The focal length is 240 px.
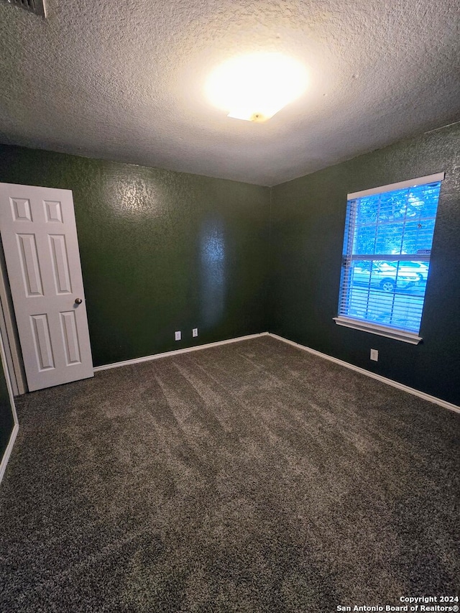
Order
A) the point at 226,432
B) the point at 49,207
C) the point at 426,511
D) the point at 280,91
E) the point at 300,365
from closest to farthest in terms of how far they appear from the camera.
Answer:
the point at 426,511, the point at 280,91, the point at 226,432, the point at 49,207, the point at 300,365

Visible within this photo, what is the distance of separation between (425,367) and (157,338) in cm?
302

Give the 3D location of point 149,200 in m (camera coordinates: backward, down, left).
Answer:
(-3.03, -1.31, 1.00)

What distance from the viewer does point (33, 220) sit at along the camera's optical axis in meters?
2.37

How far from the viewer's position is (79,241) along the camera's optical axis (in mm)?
2738

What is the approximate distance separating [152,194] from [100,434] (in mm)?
2644

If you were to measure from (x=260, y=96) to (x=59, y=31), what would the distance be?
112cm

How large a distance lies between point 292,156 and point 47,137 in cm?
237

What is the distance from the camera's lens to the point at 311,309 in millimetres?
3426

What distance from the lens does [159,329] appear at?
3.34 metres

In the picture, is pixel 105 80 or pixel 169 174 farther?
pixel 169 174

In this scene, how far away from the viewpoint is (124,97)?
1.65 metres

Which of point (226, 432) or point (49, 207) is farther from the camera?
point (49, 207)

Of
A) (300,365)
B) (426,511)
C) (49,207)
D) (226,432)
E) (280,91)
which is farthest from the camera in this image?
(300,365)

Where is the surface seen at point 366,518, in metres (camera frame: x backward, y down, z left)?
(-1.28, 1.10, -0.71)

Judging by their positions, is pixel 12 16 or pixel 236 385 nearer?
pixel 12 16

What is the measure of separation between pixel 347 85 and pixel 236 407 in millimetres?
2515

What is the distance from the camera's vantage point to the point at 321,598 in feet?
3.18

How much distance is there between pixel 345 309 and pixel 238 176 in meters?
2.28

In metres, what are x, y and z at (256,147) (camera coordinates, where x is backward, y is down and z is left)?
(-2.44, -1.58, -0.26)

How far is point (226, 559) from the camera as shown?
3.62 ft

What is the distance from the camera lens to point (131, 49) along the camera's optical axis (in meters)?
1.28

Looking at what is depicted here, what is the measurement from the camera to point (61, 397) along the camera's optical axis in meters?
2.44
